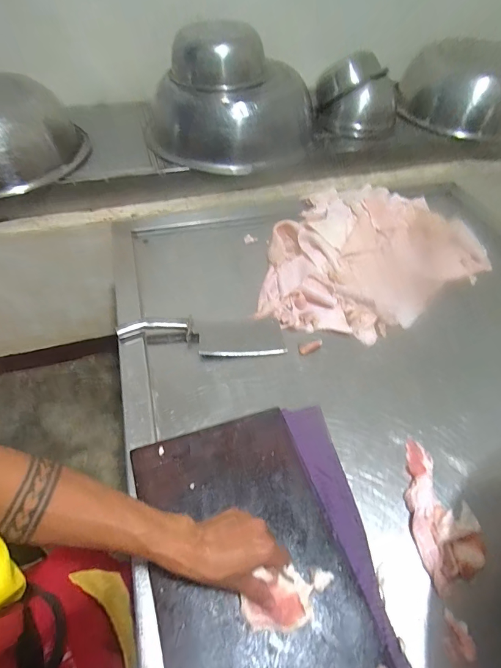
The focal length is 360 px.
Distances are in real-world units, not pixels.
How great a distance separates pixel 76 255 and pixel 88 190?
267 mm

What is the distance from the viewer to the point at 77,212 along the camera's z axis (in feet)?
4.071

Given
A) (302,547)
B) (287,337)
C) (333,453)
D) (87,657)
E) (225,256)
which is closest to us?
(87,657)

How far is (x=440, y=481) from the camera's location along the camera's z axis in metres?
0.601

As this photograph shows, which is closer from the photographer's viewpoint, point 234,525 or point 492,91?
point 234,525

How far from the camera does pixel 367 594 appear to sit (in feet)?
1.582

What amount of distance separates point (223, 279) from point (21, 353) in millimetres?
1124

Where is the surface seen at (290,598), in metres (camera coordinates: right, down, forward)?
(0.049, 0.326, 0.447)

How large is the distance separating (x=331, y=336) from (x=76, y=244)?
1050mm

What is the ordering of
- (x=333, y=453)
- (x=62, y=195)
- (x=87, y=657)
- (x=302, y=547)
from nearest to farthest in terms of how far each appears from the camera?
(x=87, y=657)
(x=302, y=547)
(x=333, y=453)
(x=62, y=195)

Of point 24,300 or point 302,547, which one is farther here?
point 24,300

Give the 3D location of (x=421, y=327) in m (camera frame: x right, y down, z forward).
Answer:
(0.379, -0.014, 0.806)

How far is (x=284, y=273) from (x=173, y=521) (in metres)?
0.590

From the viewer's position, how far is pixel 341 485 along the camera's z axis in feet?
1.910

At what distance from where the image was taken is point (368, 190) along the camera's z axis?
94.7 cm

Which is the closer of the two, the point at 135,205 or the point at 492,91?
the point at 135,205

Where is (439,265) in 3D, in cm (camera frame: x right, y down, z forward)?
(45.8, -16.6, 88.0)

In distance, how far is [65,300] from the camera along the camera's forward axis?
149.8 cm

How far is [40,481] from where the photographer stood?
343 mm

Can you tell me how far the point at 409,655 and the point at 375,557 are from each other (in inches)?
4.20

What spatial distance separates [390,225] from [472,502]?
636 millimetres

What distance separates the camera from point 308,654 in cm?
42.6

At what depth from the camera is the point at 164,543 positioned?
0.381m
